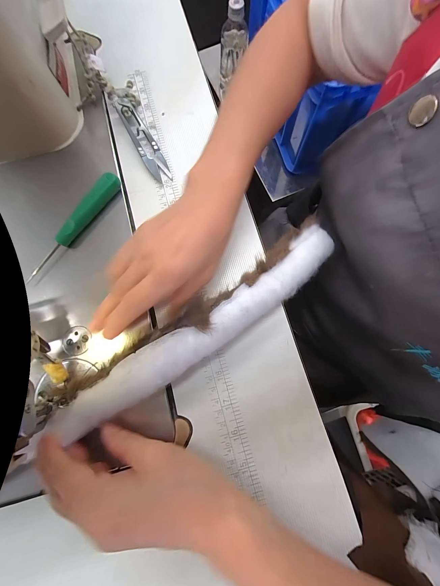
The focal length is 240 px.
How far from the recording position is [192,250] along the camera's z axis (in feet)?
0.567

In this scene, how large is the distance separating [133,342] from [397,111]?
0.251 meters

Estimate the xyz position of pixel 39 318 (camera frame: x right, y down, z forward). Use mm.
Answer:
(-175, 24, 229)

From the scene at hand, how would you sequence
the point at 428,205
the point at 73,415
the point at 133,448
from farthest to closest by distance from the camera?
1. the point at 73,415
2. the point at 133,448
3. the point at 428,205

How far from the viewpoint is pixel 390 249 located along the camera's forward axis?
16.6cm

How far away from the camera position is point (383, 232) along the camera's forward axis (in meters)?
0.168

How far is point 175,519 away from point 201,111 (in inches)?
23.07

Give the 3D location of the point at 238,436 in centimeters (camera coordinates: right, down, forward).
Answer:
(1.6, 12.2, 20.1)

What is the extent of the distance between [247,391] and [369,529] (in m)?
0.141

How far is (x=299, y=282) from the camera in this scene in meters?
0.208

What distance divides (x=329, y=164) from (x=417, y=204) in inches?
3.17

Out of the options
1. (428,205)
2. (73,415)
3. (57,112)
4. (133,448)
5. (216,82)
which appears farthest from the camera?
(216,82)

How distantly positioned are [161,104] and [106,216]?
327 millimetres

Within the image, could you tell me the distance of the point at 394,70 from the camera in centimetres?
17.3

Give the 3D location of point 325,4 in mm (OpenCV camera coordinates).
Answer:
(83, -228, 186)

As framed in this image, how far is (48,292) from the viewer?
0.232m

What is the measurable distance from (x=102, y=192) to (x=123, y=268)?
0.103 meters

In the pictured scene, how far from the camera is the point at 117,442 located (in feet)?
0.587

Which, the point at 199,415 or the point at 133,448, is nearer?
the point at 133,448

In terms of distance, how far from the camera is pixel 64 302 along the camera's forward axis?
232 mm

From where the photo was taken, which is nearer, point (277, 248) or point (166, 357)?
point (166, 357)

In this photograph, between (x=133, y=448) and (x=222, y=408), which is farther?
(x=222, y=408)

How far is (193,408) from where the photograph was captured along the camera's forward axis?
0.679 ft
